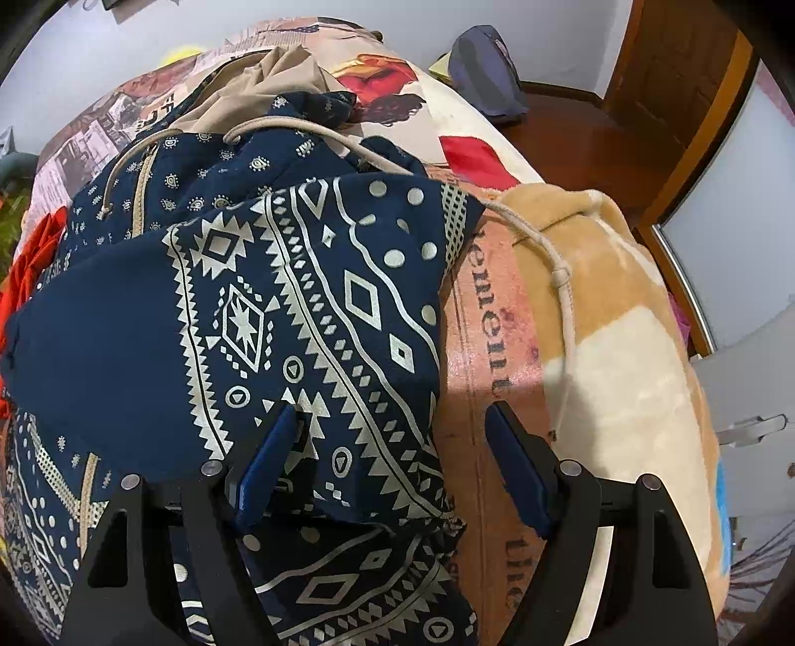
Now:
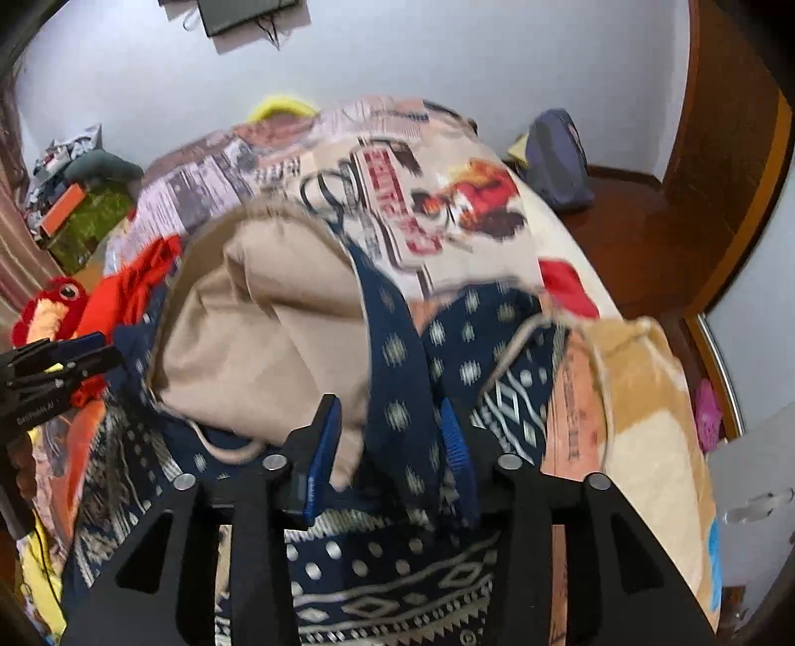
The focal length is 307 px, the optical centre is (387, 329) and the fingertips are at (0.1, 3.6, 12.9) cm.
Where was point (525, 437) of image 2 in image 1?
[392, 352]
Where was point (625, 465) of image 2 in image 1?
[590, 391]
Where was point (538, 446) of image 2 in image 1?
[420, 366]
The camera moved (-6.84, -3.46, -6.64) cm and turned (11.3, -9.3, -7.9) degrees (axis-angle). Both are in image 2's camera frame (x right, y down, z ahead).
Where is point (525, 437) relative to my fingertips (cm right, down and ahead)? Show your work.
In image 1: (392, 352)
Lens distortion: too large to triangulate
Estimated depth ~ 16.8 cm
Right of the camera ~ 8.5 cm
Down from the camera ~ 6.7 cm
From the fingertips = (right, down, depth) - fingertips = (8.5, 6.7, 16.8) - (0.1, 3.6, 12.9) = (8.4, 3.1, 3.9) cm
Would closing now pinch that exact spot? no
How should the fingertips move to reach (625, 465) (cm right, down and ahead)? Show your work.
In image 1: (590, 391)
Lens distortion: too large to triangulate
Estimated depth ~ 15.3 cm
Right of the camera ~ 16.9 cm
Down from the camera ~ 9.7 cm
From the fingertips = (right, down, depth) - fingertips = (16.9, 9.7, 15.3) - (0.1, 3.6, 12.9) = (16.8, 6.1, 2.4) cm
Would closing now pinch that exact spot? no
